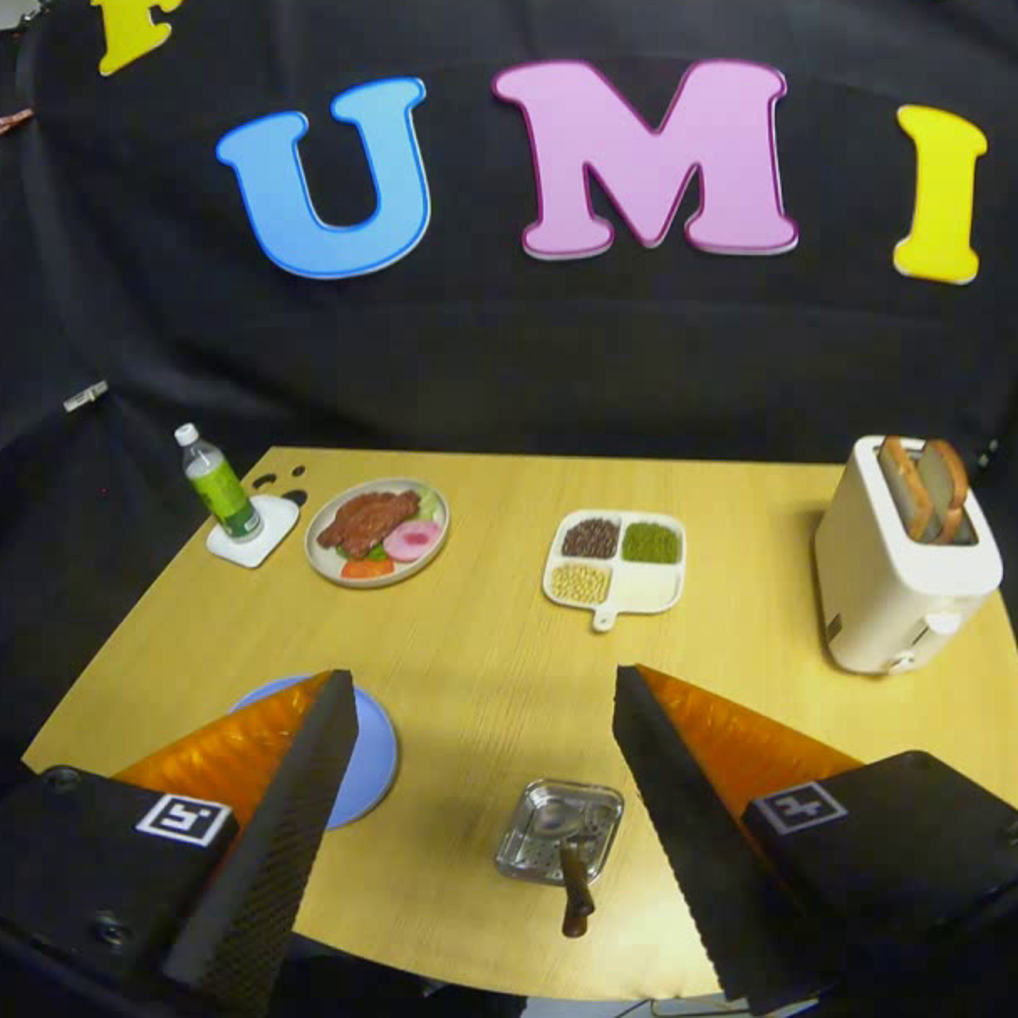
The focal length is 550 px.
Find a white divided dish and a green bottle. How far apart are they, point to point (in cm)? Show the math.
White divided dish: pixel (639, 584), depth ~ 57.0 cm
Green bottle: pixel (207, 467), depth ~ 68.1 cm
Difference in the image plane ~ 56.6 cm
Depth difference = 68.1 - 57.0 = 11.1 cm
Distance = sqrt(difference in the image plane**2 + depth difference**2) = sqrt(56.6**2 + 11.1**2) = 57.7 cm
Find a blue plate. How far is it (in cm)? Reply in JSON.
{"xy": [371, 772], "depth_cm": 42.6}
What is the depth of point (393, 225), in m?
0.66
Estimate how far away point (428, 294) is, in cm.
73.0
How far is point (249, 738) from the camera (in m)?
0.10
